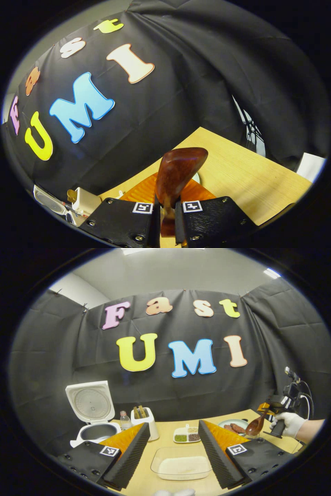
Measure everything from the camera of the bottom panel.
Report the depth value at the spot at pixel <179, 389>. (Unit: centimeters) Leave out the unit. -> 88.5
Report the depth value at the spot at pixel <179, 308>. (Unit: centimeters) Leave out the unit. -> 89.9
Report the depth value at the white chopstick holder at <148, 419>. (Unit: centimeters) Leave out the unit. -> 57.2
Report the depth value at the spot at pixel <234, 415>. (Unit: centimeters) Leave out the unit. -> 70.8
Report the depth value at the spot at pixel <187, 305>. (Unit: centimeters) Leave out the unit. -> 89.6
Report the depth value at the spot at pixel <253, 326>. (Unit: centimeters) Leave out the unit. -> 79.0
